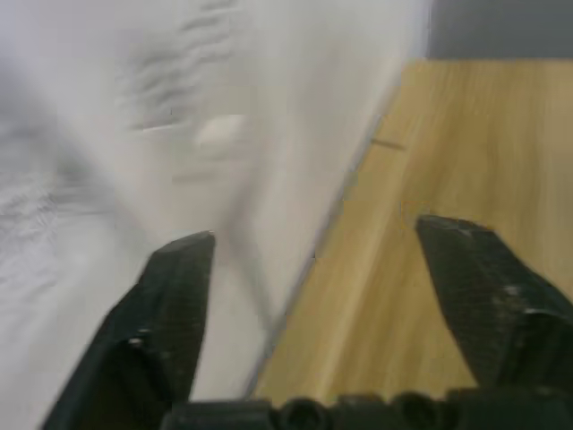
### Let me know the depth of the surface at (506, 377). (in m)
0.067 m

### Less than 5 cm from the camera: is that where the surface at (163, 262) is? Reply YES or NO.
NO

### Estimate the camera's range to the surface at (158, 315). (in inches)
2.6 in

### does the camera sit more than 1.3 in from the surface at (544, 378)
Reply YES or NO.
YES

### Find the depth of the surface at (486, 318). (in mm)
71 mm

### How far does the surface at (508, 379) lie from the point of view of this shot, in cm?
6.7 cm

